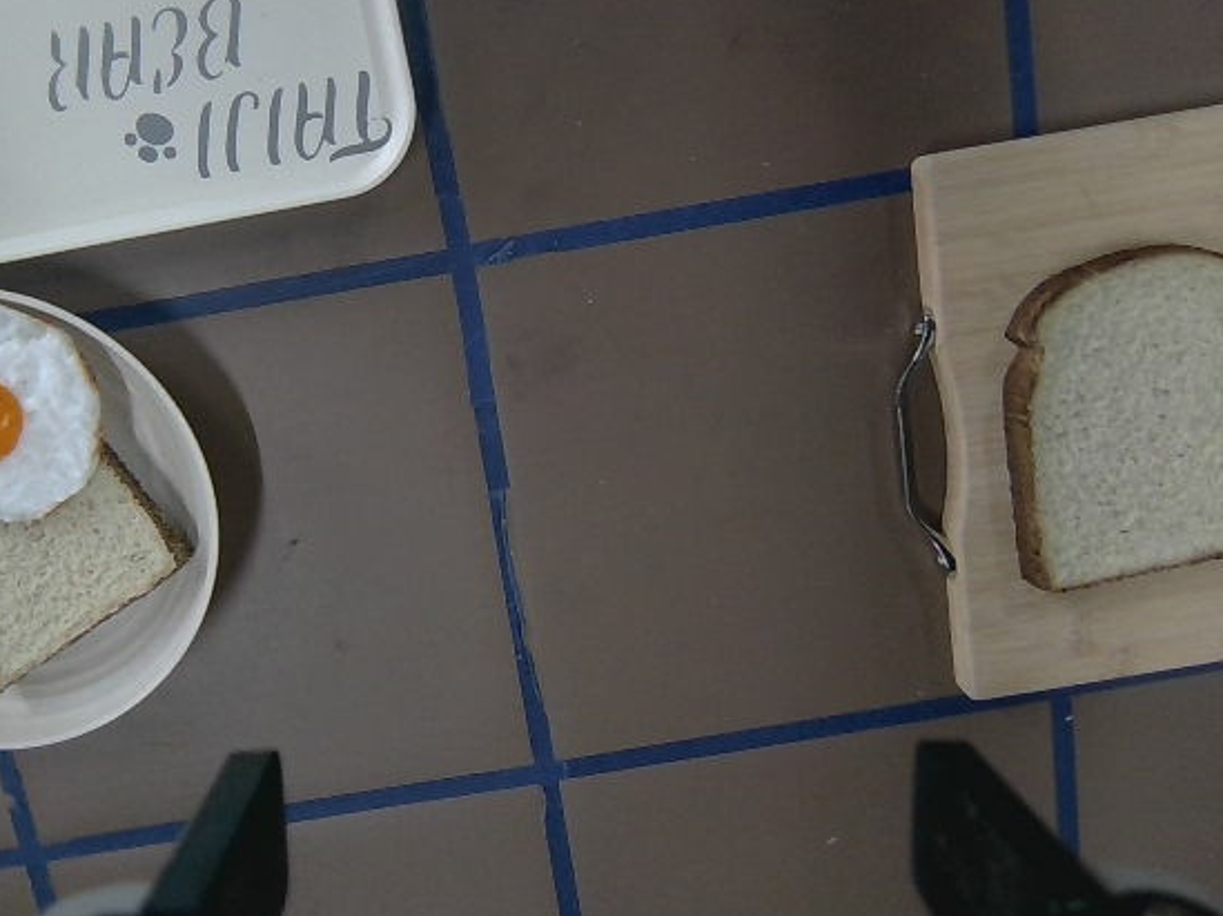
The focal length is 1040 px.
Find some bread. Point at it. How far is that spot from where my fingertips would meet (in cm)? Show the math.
Where the fingertips would meet: at (591, 767), depth ~ 16.0 cm
Bread: at (1117, 371), depth ~ 41.7 cm
Forward = object depth - fingertip depth = 41.7 - 16.0 = 25.7 cm
Right of the fingertips ~ 23.1 cm
Down from the fingertips ~ -6.7 cm
Distance = sqrt(forward**2 + right**2 + down**2) = sqrt(25.7**2 + 23.1**2 + (-6.7)**2) = 35.2 cm
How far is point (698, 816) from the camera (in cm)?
48.6
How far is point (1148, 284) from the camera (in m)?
0.41
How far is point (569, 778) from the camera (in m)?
0.48
